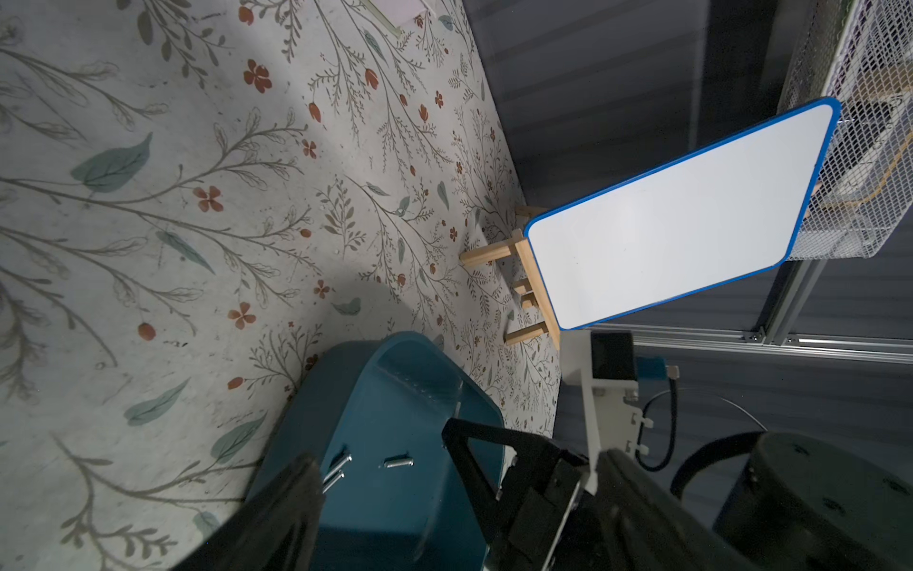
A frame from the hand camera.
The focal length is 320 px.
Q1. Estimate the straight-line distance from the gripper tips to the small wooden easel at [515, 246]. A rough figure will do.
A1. I estimate 11 inches.

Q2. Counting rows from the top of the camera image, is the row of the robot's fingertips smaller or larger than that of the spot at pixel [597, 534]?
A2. The row number is smaller for the robot's fingertips.

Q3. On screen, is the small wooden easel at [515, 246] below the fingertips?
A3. No.

